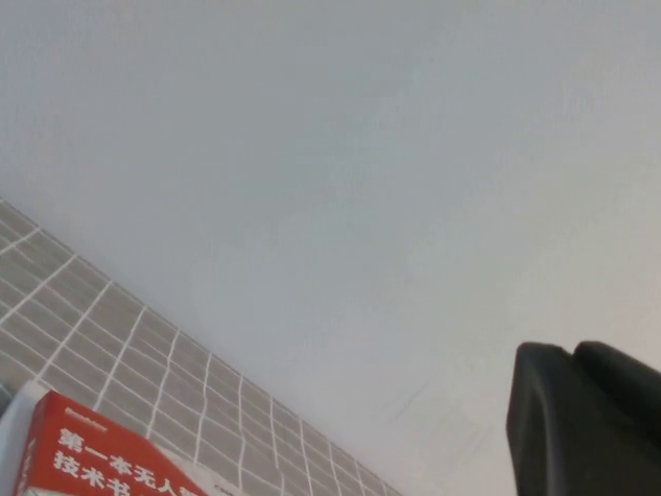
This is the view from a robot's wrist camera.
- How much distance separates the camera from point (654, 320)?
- 78.8 centimeters.
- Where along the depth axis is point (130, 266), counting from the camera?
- 70.6 centimeters.
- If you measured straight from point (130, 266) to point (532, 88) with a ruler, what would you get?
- 47.7 centimeters.
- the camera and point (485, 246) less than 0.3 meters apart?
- Nope.
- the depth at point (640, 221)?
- 74.2 centimeters.
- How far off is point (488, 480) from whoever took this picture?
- 84.7 centimeters.
